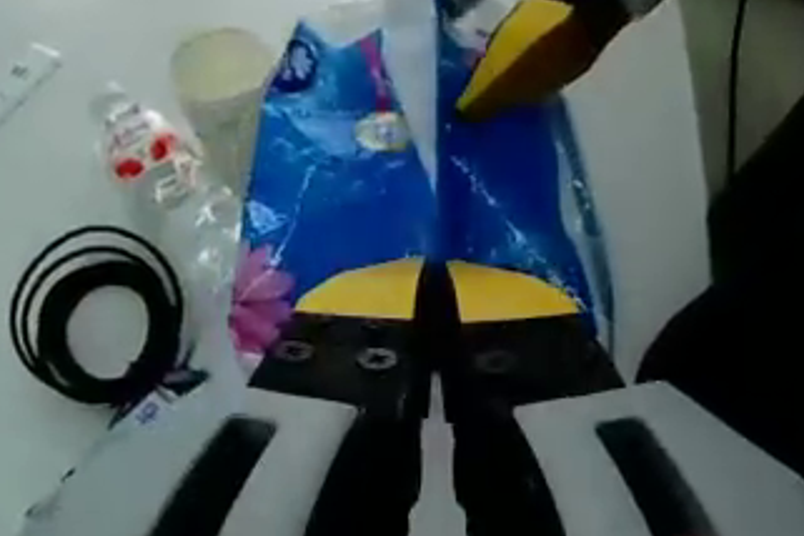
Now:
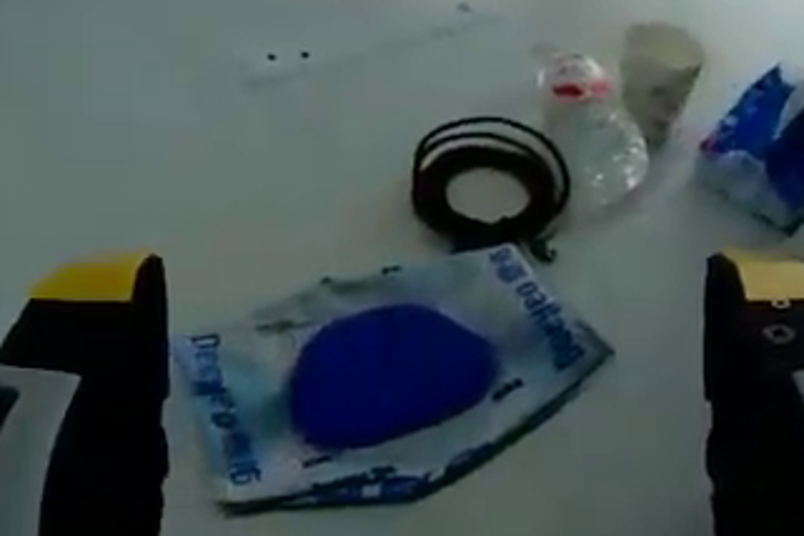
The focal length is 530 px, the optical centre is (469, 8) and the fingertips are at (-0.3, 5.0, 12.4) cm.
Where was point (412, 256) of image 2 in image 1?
[79, 444]
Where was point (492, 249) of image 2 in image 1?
[139, 407]
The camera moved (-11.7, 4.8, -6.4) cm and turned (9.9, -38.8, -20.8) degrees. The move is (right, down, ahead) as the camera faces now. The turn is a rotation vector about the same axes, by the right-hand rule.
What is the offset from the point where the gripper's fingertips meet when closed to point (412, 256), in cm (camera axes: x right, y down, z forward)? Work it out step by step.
In image 1: (79, 444)
Lens distortion: too large to triangulate
Depth by eye ≈ 32.2 cm
Right of the camera ≈ -3.8 cm
Down from the camera ≈ 16.4 cm
Offset = (right, down, depth) − fingertips = (-3.8, 16.4, 32.2) − (-0.3, 5.0, 12.4) = (-3.5, 11.4, 19.8) cm
Between the fingers? no
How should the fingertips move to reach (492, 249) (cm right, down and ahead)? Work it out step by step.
In image 1: (139, 407)
Lens distortion: too large to triangulate
Depth by eye ≈ 31.1 cm
Right of the camera ≈ 1.4 cm
Down from the camera ≈ 15.2 cm
Offset = (right, down, depth) − fingertips = (1.4, 15.2, 31.1) − (-0.3, 5.0, 12.4) = (1.7, 10.2, 18.7) cm
Between the fingers? no
